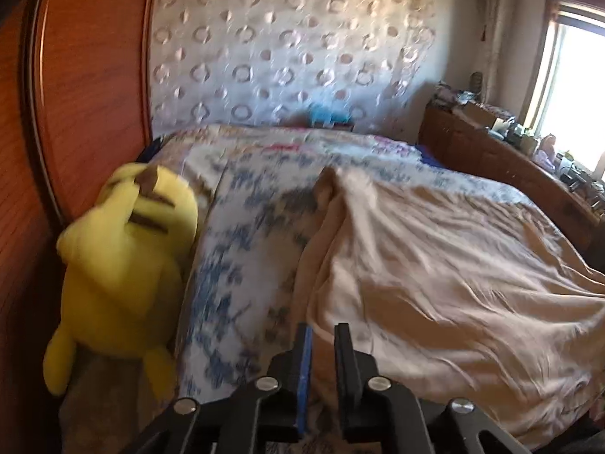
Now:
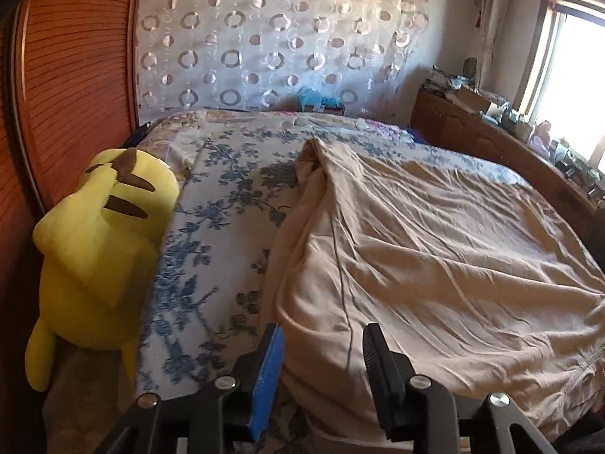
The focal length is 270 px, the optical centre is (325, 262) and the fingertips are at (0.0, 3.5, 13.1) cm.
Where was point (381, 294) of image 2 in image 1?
[396, 309]
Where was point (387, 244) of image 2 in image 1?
[400, 264]
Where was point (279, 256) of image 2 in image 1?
[305, 277]
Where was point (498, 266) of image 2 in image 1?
[499, 283]
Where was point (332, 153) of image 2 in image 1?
[348, 182]
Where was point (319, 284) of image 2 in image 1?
[344, 302]
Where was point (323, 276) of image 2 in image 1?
[347, 294]
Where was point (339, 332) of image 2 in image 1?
[361, 343]
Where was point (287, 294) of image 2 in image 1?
[316, 310]
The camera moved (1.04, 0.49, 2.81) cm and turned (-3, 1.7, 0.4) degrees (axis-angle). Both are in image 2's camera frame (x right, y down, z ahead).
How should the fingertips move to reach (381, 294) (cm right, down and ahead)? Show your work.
In image 1: (396, 309)
Lens distortion: small
Corrected for the turn = (396, 309) rotated by (3, -1.7, -0.4) degrees = (387, 294)
Parallax in x = 387 - 381 = 6 px, too small to triangulate
Estimated depth ≈ 18.1 cm
Right of the camera = (x - centre x) * depth / focal length = (381 - 325) * 18.1 / 270 = 3.8 cm
Down from the camera = (y - centre y) * depth / focal length = (294 - 262) * 18.1 / 270 = 2.1 cm
Offset = (right, down, depth) - fingertips = (3.8, 2.1, 18.1) - (0.0, 3.5, 13.1) = (3.8, -1.4, 5.0) cm
Between the fingers? no
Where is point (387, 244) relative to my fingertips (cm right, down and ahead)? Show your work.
In image 1: (400, 264)
Lens distortion: small
Corrected for the turn = (400, 264) rotated by (3, -1.7, -0.4) degrees = (391, 249)
Parallax in y = 249 - 244 = 5 px, too small to triangulate
Estimated depth ≈ 20.5 cm
Right of the camera = (x - centre x) * depth / focal length = (387 - 325) * 20.5 / 270 = 4.7 cm
Down from the camera = (y - centre y) * depth / focal length = (244 - 262) * 20.5 / 270 = -1.4 cm
Offset = (right, down, depth) - fingertips = (4.7, -1.4, 20.5) - (0.0, 3.5, 13.1) = (4.7, -4.9, 7.4) cm
Between the fingers? no
